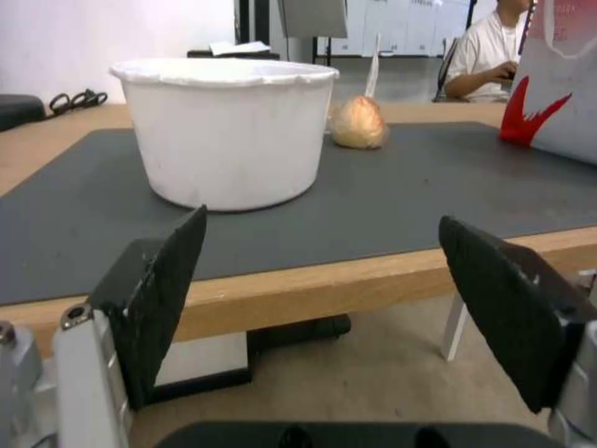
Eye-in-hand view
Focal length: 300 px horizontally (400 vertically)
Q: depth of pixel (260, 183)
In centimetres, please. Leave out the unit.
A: 29.2
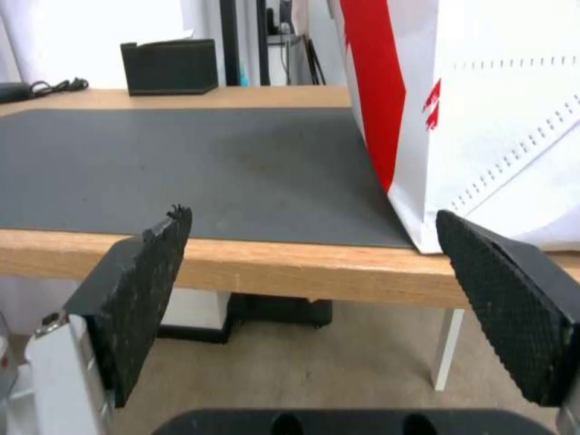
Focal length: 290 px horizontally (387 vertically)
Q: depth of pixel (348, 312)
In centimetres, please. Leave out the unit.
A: 127.7
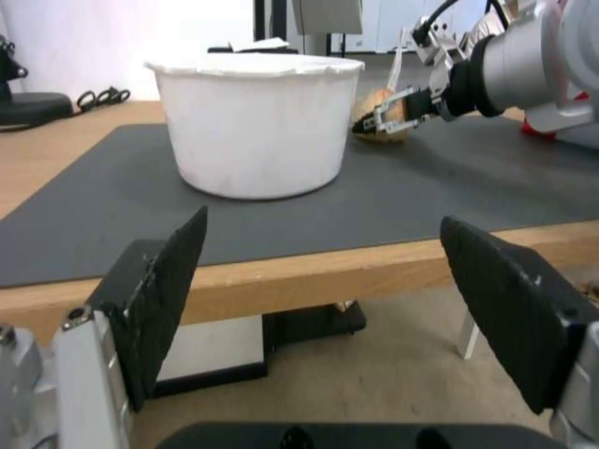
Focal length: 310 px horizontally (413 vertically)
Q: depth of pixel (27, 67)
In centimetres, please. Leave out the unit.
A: 68.3
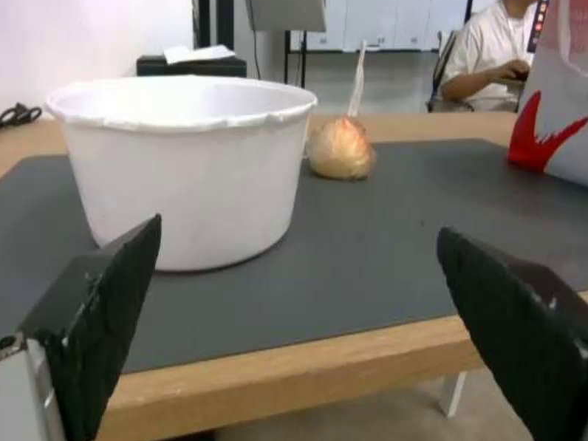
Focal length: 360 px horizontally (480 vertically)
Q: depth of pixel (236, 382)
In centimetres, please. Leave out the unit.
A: 20.7
